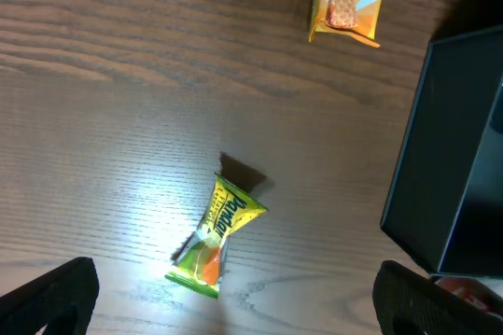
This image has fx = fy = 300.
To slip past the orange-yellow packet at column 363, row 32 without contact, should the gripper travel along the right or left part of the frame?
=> Left
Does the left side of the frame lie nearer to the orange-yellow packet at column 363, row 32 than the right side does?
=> No
